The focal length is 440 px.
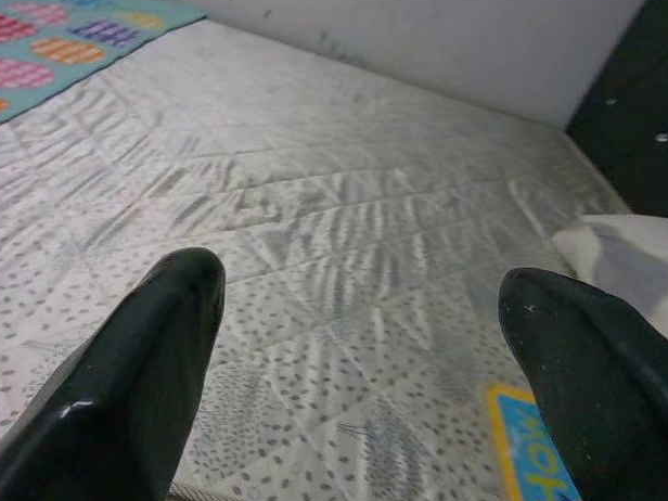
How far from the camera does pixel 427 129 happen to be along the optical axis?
44.15 inches

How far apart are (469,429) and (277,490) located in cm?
20.7

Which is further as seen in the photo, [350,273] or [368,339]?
[350,273]

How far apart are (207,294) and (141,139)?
724 mm

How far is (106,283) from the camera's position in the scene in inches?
18.73

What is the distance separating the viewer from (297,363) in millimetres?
460

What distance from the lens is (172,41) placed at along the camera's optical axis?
1.127 metres

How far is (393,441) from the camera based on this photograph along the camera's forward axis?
0.419 meters

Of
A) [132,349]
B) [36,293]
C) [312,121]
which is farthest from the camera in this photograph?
[312,121]

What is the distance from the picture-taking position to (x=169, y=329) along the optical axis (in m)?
0.070

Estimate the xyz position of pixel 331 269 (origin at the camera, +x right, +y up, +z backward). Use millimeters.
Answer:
(-3, -26, -593)

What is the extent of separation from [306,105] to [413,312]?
2.089ft

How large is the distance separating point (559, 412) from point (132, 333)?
74 millimetres

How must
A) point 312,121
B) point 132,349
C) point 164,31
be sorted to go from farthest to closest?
point 164,31 → point 312,121 → point 132,349

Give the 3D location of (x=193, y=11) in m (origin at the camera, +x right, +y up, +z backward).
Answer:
(-0.427, 0.729, -1.348)

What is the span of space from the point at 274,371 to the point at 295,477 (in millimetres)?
106

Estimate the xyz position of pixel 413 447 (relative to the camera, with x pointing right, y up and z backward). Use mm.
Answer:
(76, -188, -420)

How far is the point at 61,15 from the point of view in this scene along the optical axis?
1.043m

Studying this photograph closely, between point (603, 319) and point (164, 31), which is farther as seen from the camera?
point (164, 31)

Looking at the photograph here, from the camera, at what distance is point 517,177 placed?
40.89 inches

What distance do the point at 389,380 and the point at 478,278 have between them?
273 mm

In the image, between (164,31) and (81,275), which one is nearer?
(81,275)

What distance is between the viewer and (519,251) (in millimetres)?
778
